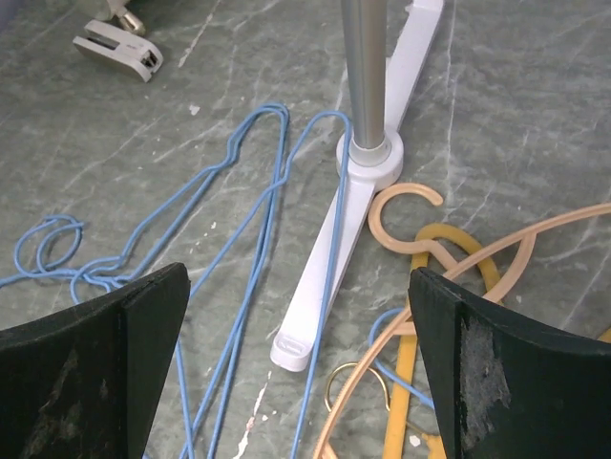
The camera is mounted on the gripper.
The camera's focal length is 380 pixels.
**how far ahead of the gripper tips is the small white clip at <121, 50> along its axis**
around 32.1 cm

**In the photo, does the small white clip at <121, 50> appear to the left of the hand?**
yes

